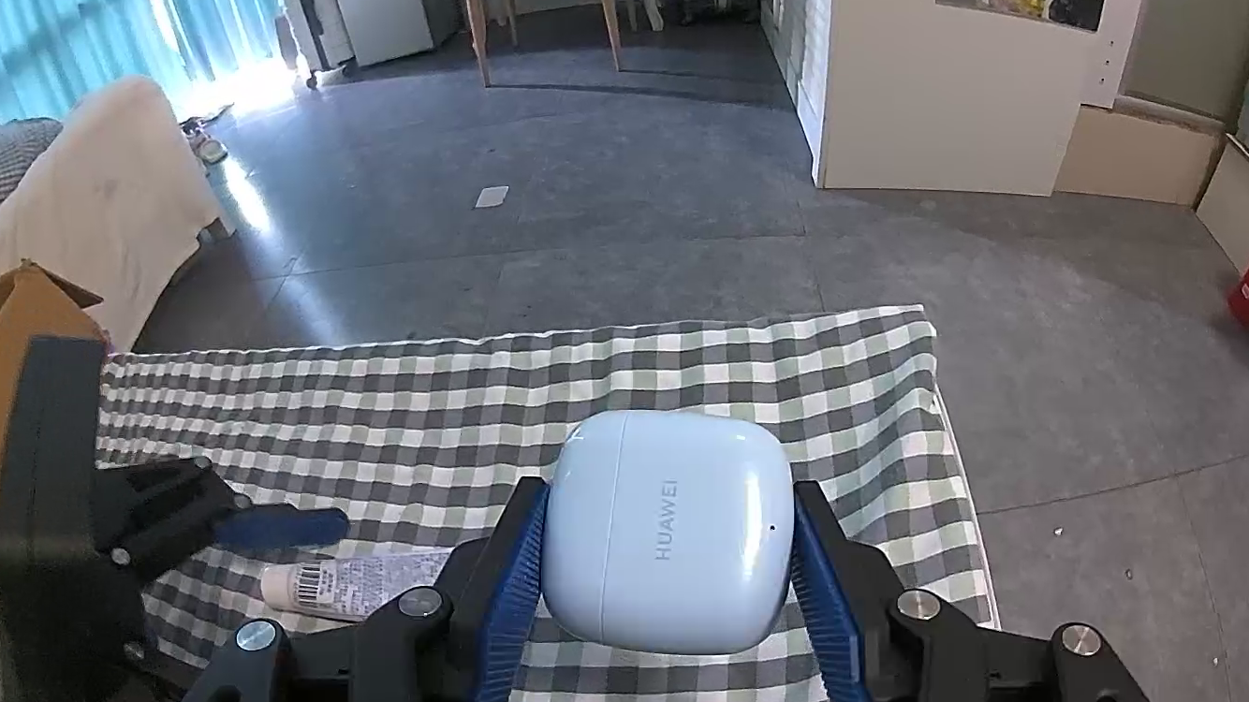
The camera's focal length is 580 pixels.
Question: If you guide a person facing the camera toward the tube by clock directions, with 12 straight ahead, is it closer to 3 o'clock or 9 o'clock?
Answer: 3 o'clock

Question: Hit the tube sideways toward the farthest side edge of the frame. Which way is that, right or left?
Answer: Right

